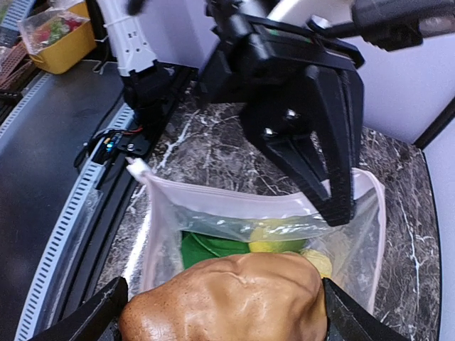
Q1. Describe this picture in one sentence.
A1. A wrist camera view shows a brown, potato-like object held up close, with a black robot gripper over an open translucent bag on a dark marbled surface.

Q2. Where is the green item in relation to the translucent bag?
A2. The green item is inside the translucent bag.

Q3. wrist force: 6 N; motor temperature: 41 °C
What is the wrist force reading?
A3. 6 N

Q4. how far is the hand from the brown potato at (227, 298) at the finger tips
In millimeters, please.
A4. ~29 millimeters

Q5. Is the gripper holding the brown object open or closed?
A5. Closed around the object.

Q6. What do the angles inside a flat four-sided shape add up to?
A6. They add up to 360 degrees.

